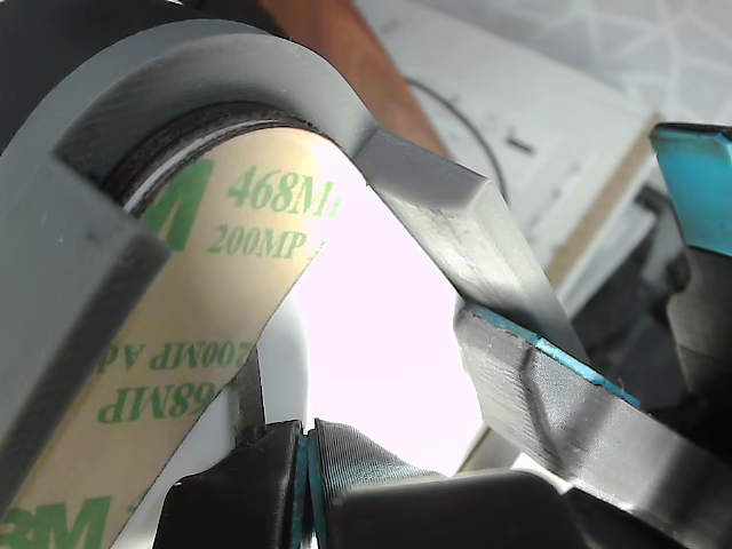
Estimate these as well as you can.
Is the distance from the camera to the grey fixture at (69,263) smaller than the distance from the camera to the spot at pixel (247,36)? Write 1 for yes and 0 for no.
1
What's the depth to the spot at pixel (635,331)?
Approximately 2052 millimeters.
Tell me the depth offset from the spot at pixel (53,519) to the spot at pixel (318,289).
22 millimeters behind.
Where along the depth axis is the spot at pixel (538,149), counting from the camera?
I'd estimate 1652 millimeters.
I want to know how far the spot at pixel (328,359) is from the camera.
127 millimeters.
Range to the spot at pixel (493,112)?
1696 millimeters.
